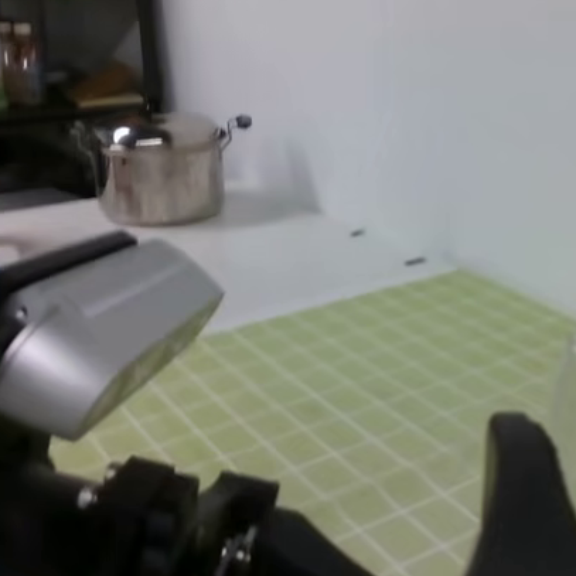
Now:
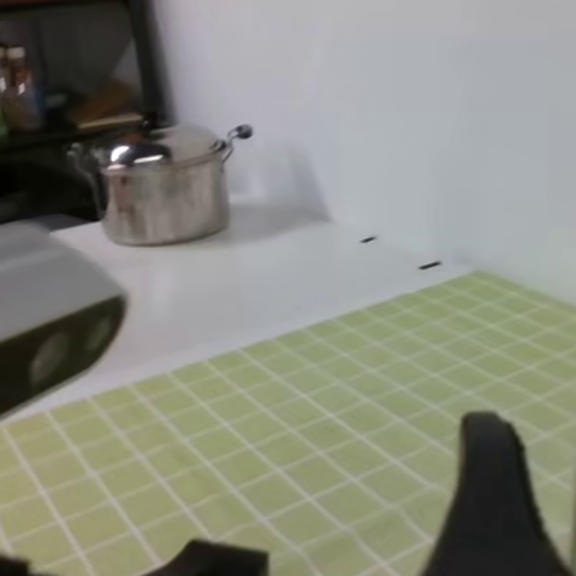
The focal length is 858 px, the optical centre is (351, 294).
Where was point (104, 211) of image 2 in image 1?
[102, 189]
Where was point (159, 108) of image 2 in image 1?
[159, 91]
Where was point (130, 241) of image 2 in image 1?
[126, 220]
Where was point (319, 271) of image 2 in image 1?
[308, 260]
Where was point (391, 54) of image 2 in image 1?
[390, 57]
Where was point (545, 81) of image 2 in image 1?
[534, 94]
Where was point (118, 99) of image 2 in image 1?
[118, 80]
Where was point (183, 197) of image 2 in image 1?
[180, 181]
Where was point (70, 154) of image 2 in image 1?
[72, 133]
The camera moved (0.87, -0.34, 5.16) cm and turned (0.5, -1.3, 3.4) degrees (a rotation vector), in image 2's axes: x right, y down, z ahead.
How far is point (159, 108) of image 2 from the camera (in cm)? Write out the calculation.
Match in image 1: (159, 91)
Lens distortion: small
With the camera's turn undone = (159, 91) rotated by (-0.5, 1.3, -3.4) degrees = (168, 111)
Disparity in x = 168 − 159 = 9 px, too small to triangulate
Depth ≈ 179.3 cm
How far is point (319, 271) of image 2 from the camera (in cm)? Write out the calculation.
Match in image 1: (308, 260)
Lens distortion: small
With the camera's turn undone = (308, 260) rotated by (-0.5, 1.3, -3.4) degrees = (326, 270)
Disparity in x = 326 − 319 = 7 px, too small to triangulate
Depth ≈ 113.6 cm
